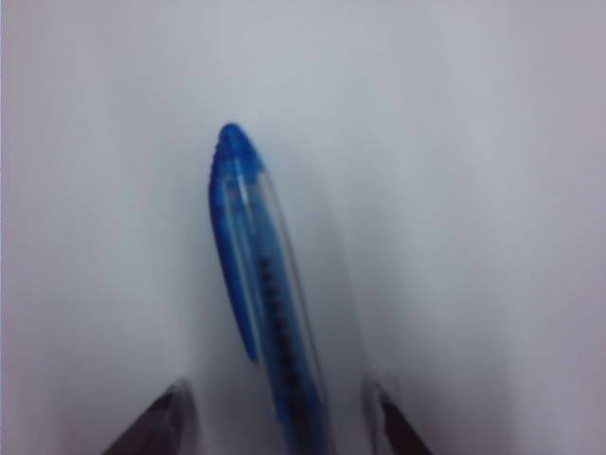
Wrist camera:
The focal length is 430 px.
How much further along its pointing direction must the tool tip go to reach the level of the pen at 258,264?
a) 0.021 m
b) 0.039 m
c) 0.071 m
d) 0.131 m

a

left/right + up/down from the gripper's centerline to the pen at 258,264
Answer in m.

Left: 0.004 m; up: 0.020 m.

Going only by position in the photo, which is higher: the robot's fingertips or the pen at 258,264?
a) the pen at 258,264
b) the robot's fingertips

a

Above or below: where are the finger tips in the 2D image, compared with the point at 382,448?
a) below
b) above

b

